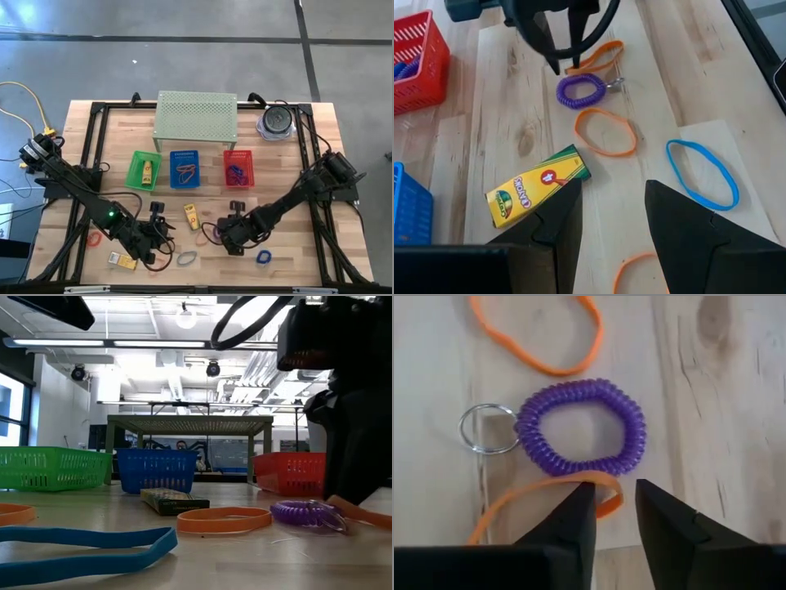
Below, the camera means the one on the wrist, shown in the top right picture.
Camera-wise, the spot at pixel (685,162) or the spot at pixel (419,33), which is closer?
=> The spot at pixel (685,162)
camera-to-spot at pixel (513,154) minus camera-to-spot at pixel (608,256)? Round it.
=> 6 cm
Measure the yellow crayon packet seen at (537,185) to the spot at pixel (424,191), straight line. Round it.
=> 12 cm
I'd like to know the distance between the spot at pixel (608,256) and the spot at pixel (685,162). Round it.
=> 11 cm
Tell which is farther away: the yellow crayon packet seen at (537,185) or the spot at pixel (682,47).
=> The spot at pixel (682,47)
In this picture, how far from the camera is the spot at pixel (424,191)? Round it.
=> 26 cm
The spot at pixel (682,47) is how far from the spot at pixel (419,33)? Round it.
=> 33 cm
distance camera the spot at pixel (615,180)
Round it.
=> 25 cm
